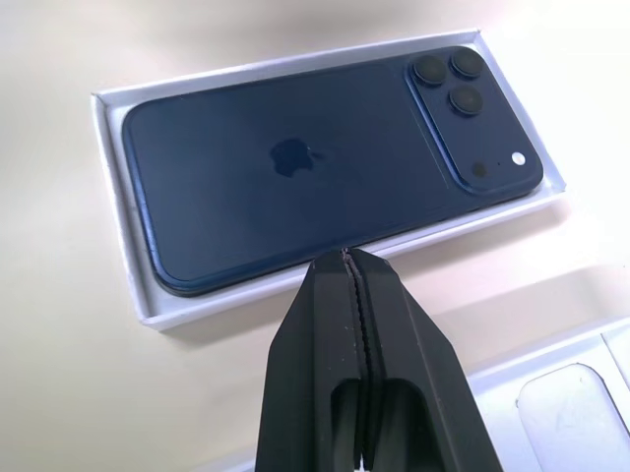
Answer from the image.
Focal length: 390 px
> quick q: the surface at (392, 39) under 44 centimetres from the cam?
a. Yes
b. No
a
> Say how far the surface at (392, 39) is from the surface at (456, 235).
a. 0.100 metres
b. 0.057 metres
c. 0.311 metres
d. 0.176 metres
a
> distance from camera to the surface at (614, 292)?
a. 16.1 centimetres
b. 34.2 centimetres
a
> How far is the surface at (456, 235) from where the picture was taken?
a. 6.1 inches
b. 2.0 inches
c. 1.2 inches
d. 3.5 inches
a
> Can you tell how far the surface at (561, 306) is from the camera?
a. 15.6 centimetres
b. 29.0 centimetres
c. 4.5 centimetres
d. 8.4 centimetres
a
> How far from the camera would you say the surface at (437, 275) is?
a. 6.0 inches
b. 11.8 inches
a
